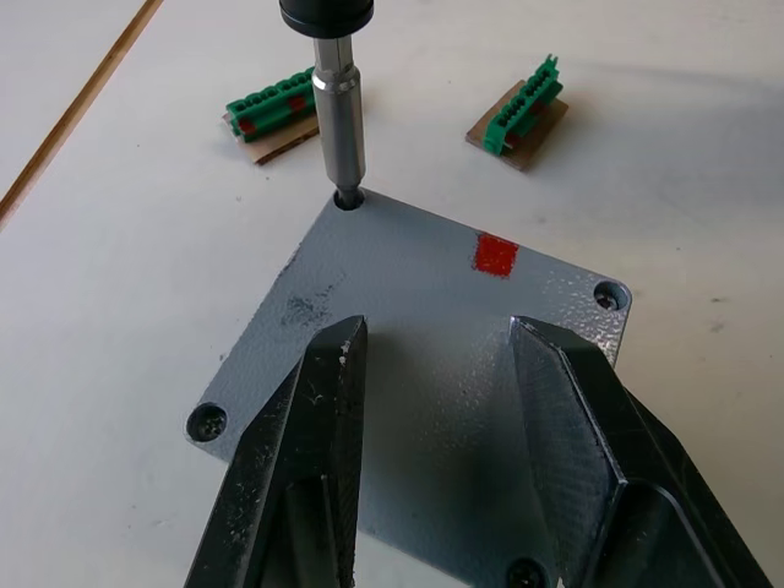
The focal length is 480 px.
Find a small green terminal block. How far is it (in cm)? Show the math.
Pixel: (518, 116)
Endpoints: (513, 96), (538, 118)
Apparent size = √((538 - 513)² + (118 - 96)²) = 33 px
Actual size ≈ 1.3 cm
Distance = focal length · actual size / apparent size = 480 · 1.3 / 33 = 18.9 cm
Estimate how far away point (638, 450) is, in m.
0.061
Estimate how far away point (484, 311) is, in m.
0.105
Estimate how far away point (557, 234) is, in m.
0.177
